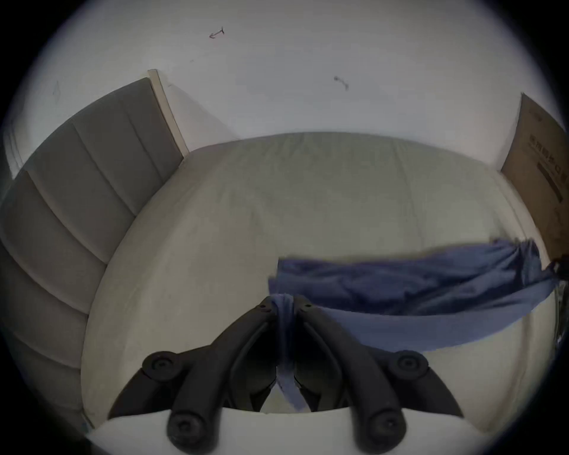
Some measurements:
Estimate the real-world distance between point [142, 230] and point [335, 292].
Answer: approximately 42.0 centimeters
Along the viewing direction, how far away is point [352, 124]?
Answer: approximately 43.3 centimeters
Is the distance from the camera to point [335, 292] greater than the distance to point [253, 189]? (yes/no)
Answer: no
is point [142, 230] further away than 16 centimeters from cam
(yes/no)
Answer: yes
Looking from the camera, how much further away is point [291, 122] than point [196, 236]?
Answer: approximately 20.3 centimeters
